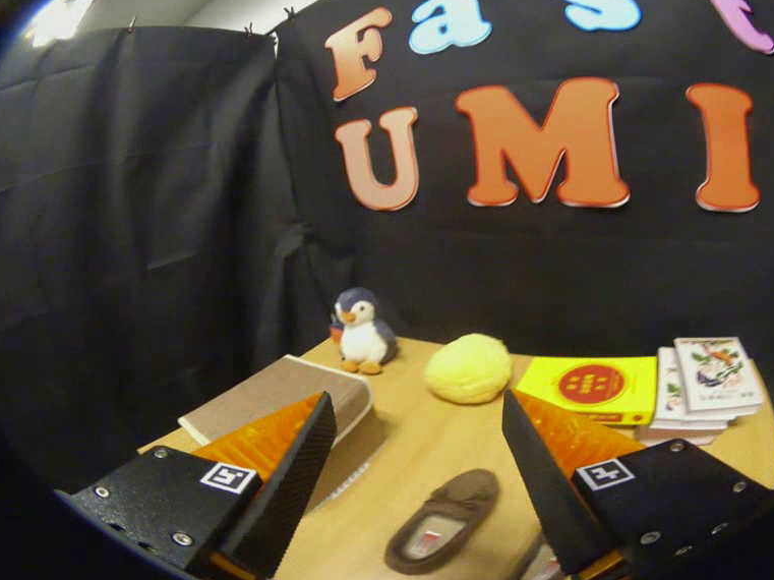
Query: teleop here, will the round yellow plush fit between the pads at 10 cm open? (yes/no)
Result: no
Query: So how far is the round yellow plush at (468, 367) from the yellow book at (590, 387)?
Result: 23.1 cm
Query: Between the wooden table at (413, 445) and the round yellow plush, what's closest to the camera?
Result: the wooden table
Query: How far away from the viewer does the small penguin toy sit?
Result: 75.8 cm
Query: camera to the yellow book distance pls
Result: 50.3 cm
